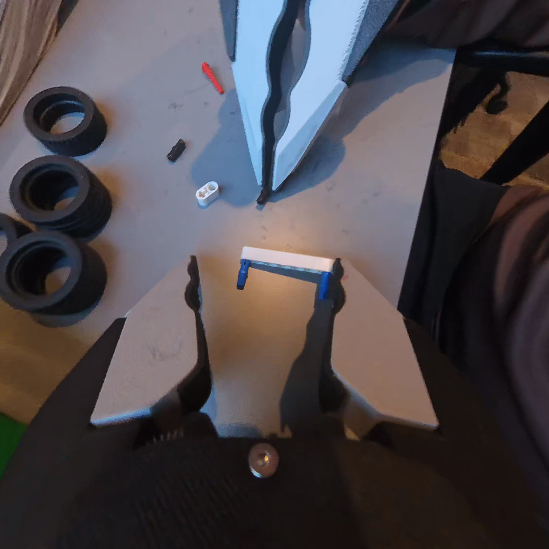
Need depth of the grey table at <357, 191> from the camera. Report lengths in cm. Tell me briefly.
Roughly 17.8 cm.
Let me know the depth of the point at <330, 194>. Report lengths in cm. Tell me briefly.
About 17.6 cm.
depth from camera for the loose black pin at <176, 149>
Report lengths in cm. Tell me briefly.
The depth is 16.8 cm.
